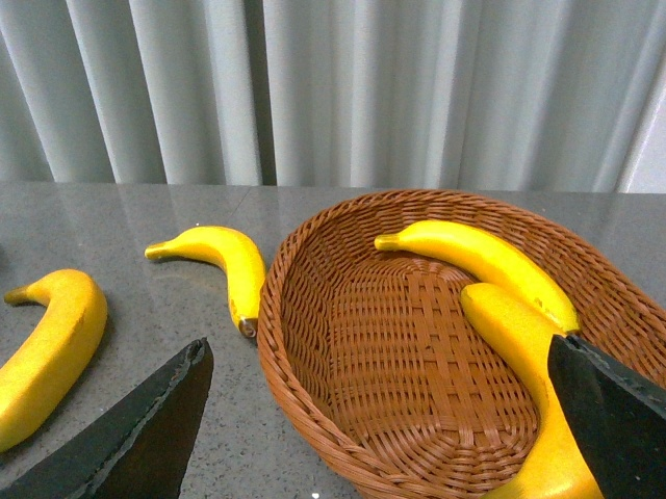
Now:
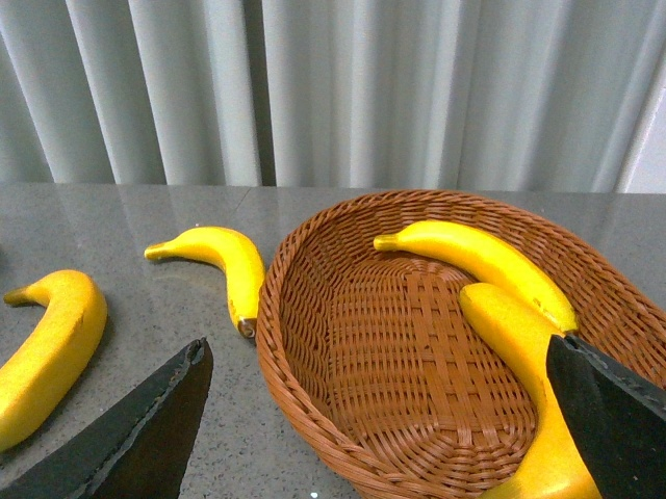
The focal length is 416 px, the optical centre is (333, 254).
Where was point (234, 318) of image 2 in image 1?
[235, 318]
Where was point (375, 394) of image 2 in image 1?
[376, 394]
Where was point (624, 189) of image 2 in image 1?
[625, 189]
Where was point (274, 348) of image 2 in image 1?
[275, 348]
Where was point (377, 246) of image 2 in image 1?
[378, 246]
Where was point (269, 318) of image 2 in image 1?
[270, 318]
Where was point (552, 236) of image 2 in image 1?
[553, 236]
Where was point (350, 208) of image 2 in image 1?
[351, 208]
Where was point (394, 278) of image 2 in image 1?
[395, 277]
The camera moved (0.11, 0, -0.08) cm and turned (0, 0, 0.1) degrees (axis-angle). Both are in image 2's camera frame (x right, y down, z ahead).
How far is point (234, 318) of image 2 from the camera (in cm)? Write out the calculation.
Match in image 1: (235, 318)
Lens distortion: small
With the camera's turn undone = (235, 318) rotated by (0, 0, -0.1) degrees = (235, 318)
Shift in x = 235 - 234 = 1 px, too small to triangulate
Estimated depth ≈ 32.4 cm
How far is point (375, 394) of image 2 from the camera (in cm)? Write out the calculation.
Match in image 1: (376, 394)
Lens distortion: small
With the camera's turn undone = (376, 394) rotated by (0, 0, -0.1) degrees = (376, 394)
Shift in x = 376 - 375 = 1 px, too small to triangulate
Estimated depth ≈ 27.1 cm
